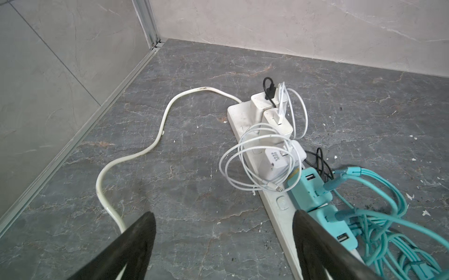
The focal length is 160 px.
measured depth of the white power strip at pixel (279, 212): 8.4 in
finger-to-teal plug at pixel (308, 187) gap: 5.3 in
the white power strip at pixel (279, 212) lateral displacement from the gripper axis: right by 3.0 in
